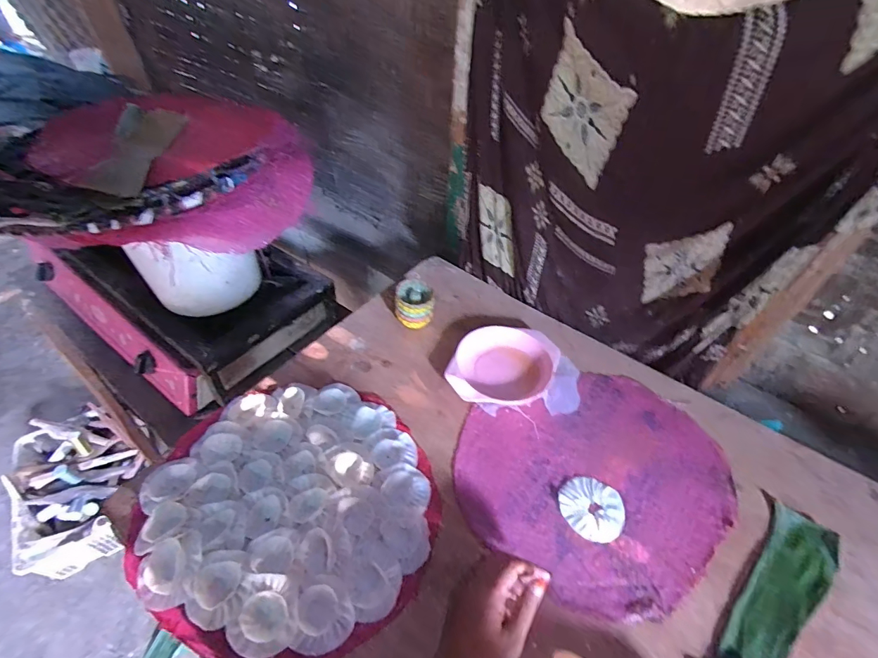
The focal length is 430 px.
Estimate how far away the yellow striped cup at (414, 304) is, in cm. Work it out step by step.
Opposite edges: (414, 278), (414, 329)
Physical size ≈ 8.6 cm
Size in the image = 329 - 278 = 51 px
Distance from the camera = focal length · physical size / size in the image = 430 · 8.6 / 51 = 72.5 cm
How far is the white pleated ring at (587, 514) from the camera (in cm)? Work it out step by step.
Opposite edges: (559, 510), (625, 510)
Physical size ≈ 8.3 cm
Size in the image = 625 - 559 = 66 px
Distance from the camera = focal length · physical size / size in the image = 430 · 8.3 / 66 = 54.1 cm
